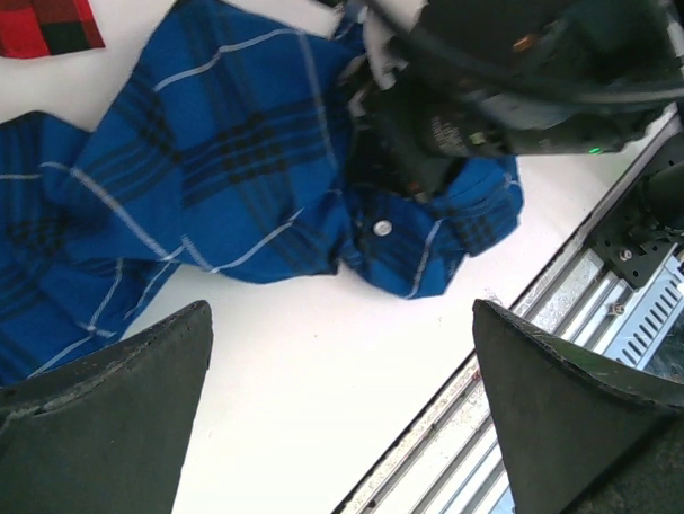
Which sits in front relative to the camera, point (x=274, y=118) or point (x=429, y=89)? point (x=429, y=89)
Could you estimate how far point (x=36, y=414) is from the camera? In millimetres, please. 66
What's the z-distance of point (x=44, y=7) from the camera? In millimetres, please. 358
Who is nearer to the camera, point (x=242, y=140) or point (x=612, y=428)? point (x=612, y=428)
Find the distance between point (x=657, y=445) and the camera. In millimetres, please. 60
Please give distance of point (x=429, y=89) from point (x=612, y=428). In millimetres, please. 209
